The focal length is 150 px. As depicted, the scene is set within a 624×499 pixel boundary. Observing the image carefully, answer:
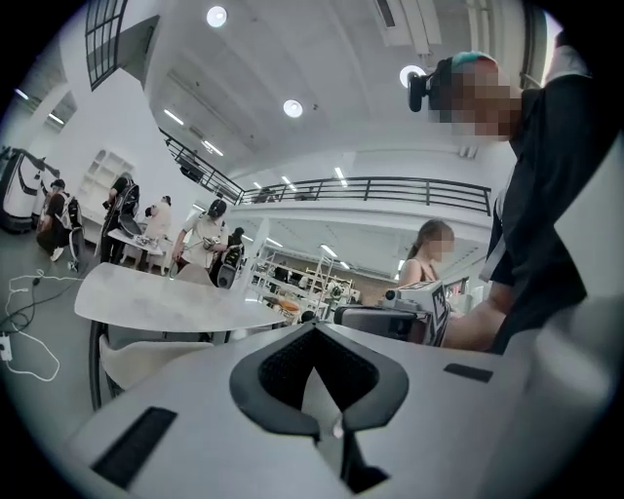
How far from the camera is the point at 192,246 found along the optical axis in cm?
134.9

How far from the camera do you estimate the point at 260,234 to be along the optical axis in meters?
4.006

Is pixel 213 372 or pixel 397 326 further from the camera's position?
pixel 397 326

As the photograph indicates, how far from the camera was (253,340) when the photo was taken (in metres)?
0.072

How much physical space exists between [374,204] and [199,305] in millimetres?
2871

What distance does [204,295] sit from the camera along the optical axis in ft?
2.726

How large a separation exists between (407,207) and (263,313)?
2.660 metres

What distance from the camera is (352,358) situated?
0.065m

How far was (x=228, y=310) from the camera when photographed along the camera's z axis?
78.4 cm

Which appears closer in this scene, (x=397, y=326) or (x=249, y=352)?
(x=249, y=352)

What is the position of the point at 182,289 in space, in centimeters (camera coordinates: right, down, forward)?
(-82.2, 25.2, 74.4)

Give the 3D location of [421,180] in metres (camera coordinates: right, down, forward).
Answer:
(2.284, -1.452, 2.453)

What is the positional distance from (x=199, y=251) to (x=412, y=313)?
1.858 m

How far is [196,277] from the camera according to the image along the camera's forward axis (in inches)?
53.28

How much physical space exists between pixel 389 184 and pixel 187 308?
366.8cm

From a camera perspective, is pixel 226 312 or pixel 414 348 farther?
pixel 226 312

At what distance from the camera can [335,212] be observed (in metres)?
2.973

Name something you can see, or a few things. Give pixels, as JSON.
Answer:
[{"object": "table", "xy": [165, 302]}, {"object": "chair", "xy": [136, 356]}]
